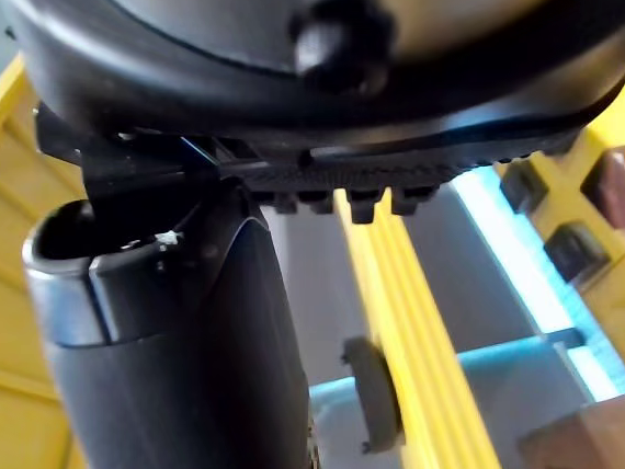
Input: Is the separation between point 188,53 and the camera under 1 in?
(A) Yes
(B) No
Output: B
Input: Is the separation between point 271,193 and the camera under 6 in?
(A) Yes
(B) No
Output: A
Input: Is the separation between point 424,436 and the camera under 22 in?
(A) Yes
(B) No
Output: A
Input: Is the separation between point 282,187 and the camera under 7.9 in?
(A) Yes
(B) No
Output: A
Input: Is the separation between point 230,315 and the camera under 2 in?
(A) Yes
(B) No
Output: B
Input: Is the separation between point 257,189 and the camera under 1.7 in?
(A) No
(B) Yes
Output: A
